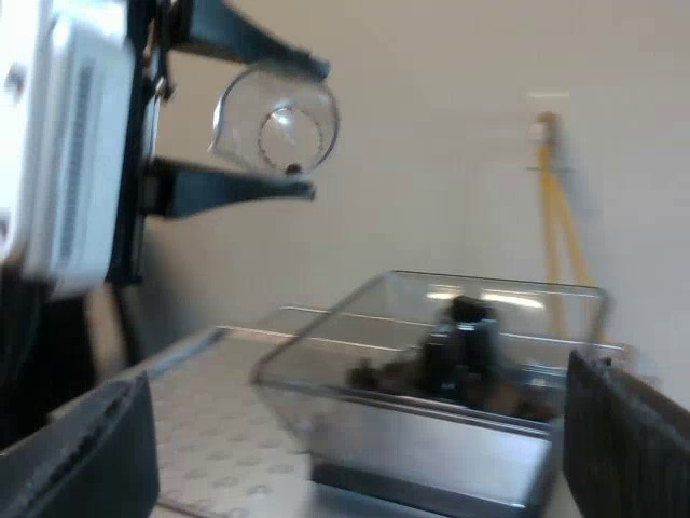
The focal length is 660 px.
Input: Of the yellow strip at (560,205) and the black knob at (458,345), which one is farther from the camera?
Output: the yellow strip
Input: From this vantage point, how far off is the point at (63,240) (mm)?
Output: 213 mm
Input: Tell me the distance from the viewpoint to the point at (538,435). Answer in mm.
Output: 240 mm
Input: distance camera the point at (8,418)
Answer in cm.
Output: 121.4 cm
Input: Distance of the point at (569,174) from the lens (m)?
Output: 1.056 m
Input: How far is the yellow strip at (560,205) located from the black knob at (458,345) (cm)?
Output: 81.2 cm
